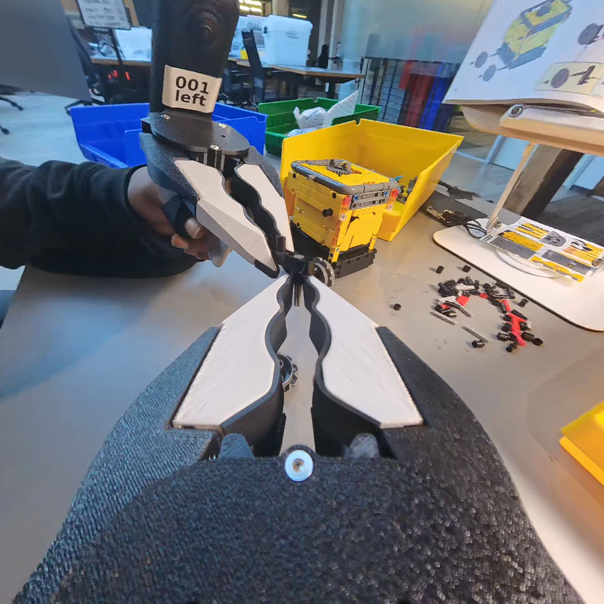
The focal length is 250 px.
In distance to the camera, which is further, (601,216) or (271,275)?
(601,216)

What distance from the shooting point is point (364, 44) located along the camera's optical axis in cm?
449.7

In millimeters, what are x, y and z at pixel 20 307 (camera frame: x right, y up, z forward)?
(-277, -6, 249)

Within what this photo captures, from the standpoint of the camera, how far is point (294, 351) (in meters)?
0.23

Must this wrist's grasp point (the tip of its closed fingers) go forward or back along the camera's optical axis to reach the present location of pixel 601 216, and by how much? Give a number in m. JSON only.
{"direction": "forward", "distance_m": 2.123}

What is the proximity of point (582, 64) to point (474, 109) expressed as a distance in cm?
9.2

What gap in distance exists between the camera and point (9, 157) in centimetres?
241.0

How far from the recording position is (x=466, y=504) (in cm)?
4.7

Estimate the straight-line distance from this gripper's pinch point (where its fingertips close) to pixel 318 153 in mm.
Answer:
407

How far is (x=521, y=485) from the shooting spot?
167 mm

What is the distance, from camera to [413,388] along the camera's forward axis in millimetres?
72

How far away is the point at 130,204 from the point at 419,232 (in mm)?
392

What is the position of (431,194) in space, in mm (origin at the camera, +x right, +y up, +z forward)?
(272, 225, 532)

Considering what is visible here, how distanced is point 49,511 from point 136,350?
11.0cm

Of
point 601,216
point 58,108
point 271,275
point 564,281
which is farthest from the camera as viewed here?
point 58,108

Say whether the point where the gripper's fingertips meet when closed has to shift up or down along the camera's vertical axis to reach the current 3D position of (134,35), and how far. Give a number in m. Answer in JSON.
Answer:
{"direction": "up", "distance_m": 2.072}

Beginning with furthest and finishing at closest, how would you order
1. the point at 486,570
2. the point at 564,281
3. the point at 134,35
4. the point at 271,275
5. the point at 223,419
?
the point at 134,35 > the point at 564,281 > the point at 271,275 > the point at 223,419 > the point at 486,570

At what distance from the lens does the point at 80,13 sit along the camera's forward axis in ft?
4.73

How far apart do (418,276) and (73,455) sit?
36.4cm

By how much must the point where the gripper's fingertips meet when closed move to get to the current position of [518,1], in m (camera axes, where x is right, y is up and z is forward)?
(0.231, 0.307, 0.118)

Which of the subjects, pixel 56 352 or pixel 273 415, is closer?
pixel 273 415

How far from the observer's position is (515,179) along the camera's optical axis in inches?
13.38

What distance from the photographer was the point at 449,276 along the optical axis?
329mm

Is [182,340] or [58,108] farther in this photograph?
[58,108]

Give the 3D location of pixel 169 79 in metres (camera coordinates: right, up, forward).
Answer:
(-0.092, 0.155, 0.176)

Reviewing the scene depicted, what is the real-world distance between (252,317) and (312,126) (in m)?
0.73

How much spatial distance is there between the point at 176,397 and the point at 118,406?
0.541ft
